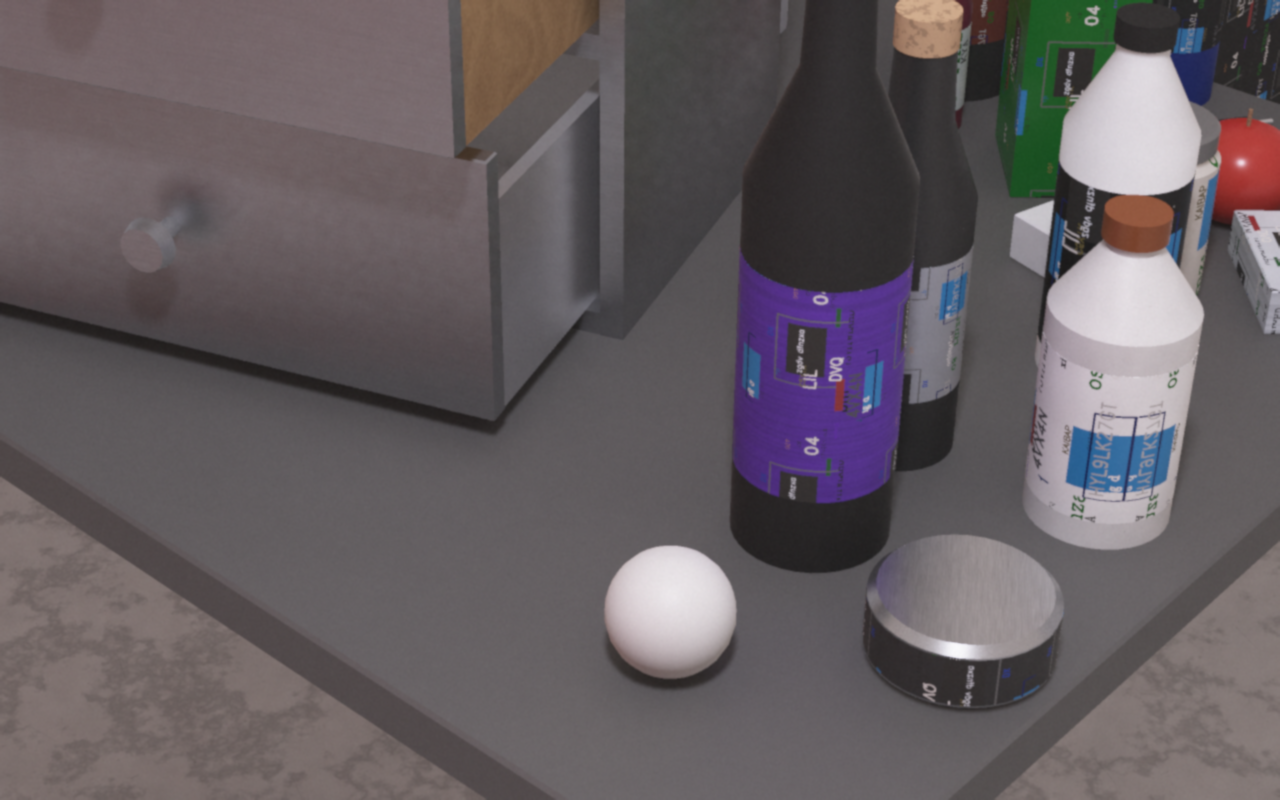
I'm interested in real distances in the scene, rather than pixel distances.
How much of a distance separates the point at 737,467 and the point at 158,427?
0.30m

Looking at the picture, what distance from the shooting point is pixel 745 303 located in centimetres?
99.6

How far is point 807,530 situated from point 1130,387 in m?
0.16

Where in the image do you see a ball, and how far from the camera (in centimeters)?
[670,612], 94.9 centimeters

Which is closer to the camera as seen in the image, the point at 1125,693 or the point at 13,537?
the point at 1125,693

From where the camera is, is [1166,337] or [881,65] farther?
[881,65]

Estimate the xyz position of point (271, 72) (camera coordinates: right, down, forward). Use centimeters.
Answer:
(-16.6, -14.7, 102.4)

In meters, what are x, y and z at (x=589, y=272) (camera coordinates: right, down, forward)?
(-0.027, -0.068, 1.208)

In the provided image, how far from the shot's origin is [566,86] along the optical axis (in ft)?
4.26

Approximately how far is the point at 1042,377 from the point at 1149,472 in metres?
0.07

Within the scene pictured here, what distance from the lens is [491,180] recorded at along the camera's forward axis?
3.456ft

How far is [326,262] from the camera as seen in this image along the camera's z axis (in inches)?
43.74

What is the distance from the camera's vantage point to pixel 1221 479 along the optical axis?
3.649 feet

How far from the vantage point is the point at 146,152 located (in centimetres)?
111.9

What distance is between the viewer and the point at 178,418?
1.15 metres

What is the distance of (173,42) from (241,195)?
98 mm

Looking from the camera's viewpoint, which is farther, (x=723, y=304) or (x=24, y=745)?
(x=24, y=745)

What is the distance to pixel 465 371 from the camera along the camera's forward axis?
3.650ft
